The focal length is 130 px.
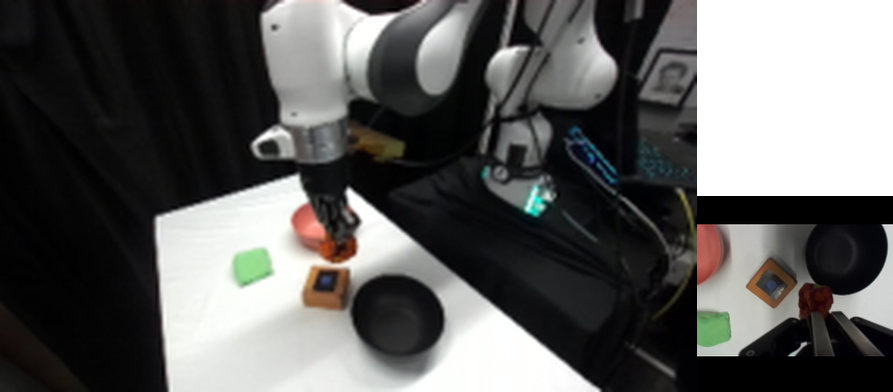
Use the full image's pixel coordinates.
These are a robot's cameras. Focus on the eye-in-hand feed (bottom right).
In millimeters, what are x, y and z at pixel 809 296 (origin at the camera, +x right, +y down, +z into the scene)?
(15, 2, 132)

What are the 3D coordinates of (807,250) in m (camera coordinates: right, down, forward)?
(0.027, -0.095, 0.271)

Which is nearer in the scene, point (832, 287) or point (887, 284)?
point (832, 287)

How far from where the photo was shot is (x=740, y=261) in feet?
1.017

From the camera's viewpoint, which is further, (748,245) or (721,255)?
(748,245)

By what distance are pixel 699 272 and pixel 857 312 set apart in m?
0.431

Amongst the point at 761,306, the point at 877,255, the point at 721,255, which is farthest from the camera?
the point at 761,306

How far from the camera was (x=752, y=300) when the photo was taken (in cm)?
33.9

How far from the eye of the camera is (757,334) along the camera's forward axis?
368 millimetres

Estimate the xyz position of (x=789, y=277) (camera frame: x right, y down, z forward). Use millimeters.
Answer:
(-12, -39, 294)

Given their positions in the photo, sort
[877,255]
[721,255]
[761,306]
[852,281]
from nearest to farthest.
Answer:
1. [721,255]
2. [877,255]
3. [852,281]
4. [761,306]

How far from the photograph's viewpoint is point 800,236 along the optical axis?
306mm

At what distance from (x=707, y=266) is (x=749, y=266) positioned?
0.333 ft

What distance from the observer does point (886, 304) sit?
14.79 inches

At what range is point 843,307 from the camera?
367 millimetres

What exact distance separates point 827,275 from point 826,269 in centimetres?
1.4

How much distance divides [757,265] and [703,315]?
183mm

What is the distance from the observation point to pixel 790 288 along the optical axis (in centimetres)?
30.2

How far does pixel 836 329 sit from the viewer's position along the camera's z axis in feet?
0.343

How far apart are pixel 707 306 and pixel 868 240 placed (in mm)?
433

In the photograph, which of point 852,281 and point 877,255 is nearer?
point 877,255

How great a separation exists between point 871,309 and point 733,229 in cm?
42.5

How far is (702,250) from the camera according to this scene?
11.62 inches
